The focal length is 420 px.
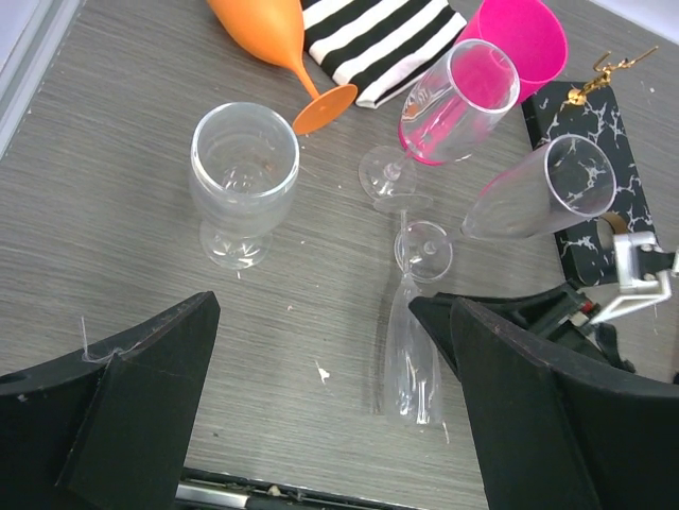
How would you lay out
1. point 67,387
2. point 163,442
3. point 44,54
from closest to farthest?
1. point 67,387
2. point 163,442
3. point 44,54

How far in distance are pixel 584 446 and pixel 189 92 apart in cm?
43.8

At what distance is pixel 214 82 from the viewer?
1.383 ft

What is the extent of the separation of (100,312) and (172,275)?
6.5 centimetres

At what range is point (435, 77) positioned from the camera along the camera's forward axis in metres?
0.289

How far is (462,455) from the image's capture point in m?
0.408

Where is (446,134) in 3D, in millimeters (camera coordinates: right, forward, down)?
(79, 307, -91)

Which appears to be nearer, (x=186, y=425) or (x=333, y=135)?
(x=186, y=425)

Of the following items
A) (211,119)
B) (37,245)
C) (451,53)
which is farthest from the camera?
(37,245)

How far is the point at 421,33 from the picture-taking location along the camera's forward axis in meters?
0.492

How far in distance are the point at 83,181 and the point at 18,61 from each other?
5.14 inches

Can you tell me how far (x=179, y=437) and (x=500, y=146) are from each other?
0.491 meters

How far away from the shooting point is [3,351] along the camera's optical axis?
32.7 cm

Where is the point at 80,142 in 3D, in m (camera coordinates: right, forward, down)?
(-0.237, 0.374, -0.104)

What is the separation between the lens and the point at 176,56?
0.416 meters

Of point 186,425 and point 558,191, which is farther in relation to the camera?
point 558,191

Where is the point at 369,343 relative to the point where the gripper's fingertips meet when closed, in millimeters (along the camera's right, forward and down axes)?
(31, 258, 68)

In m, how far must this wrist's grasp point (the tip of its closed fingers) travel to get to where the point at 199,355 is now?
0.048

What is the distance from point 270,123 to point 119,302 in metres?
0.222

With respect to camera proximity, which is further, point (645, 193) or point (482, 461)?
point (645, 193)

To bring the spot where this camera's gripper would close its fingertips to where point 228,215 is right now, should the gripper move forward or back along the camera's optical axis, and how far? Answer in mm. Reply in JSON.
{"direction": "forward", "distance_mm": 92}

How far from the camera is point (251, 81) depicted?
43.3 centimetres

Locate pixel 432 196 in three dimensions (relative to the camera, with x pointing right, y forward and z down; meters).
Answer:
(0.103, 0.462, -0.068)

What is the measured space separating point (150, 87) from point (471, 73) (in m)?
0.300

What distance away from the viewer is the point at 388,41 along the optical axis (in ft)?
1.573

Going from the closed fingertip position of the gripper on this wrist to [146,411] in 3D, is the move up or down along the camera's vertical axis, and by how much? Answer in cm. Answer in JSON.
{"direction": "down", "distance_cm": 1.9}

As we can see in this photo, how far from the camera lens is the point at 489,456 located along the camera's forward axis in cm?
11.2
